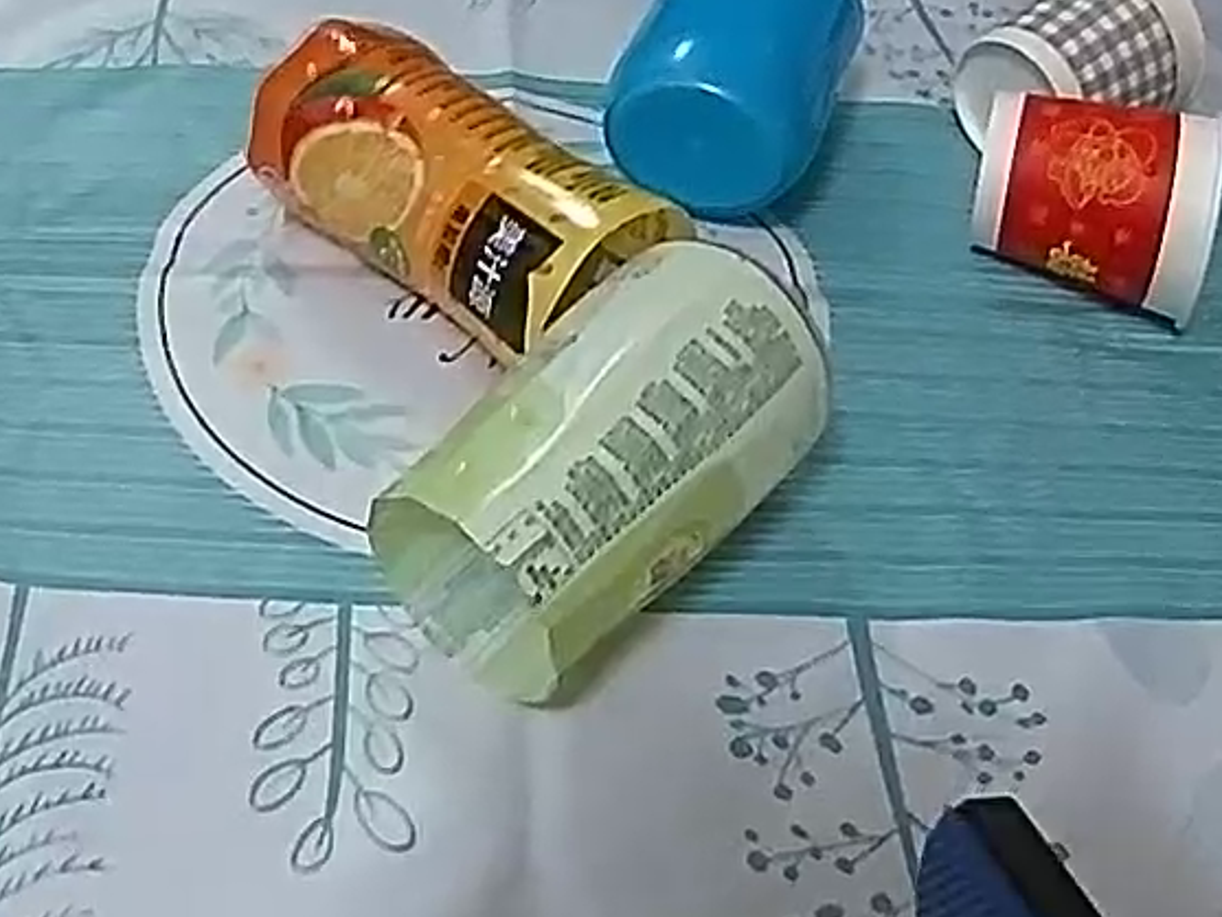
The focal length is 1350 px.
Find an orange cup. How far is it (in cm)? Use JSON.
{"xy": [450, 185], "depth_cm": 34.5}
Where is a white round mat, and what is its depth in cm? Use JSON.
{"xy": [242, 371], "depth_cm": 37.2}
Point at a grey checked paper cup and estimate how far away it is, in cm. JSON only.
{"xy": [1087, 42], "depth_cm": 41.0}
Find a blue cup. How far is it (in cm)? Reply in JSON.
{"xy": [736, 75], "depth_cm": 38.4}
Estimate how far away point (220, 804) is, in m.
0.287
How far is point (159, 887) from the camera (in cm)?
27.3
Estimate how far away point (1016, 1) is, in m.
0.530
